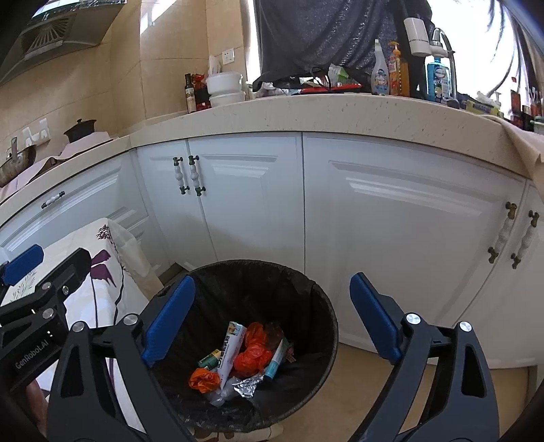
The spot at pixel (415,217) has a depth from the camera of 11.7 inches.
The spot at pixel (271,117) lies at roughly 13.0 inches from the camera.
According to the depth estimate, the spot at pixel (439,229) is 11.0 inches from the camera.
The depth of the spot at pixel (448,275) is 11.6 inches.
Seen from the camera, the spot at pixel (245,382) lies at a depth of 9.6 inches.
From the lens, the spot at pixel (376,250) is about 14.6 inches away.
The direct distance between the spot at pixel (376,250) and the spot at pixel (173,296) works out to 14.9 inches.
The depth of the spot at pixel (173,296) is 3.5 inches.
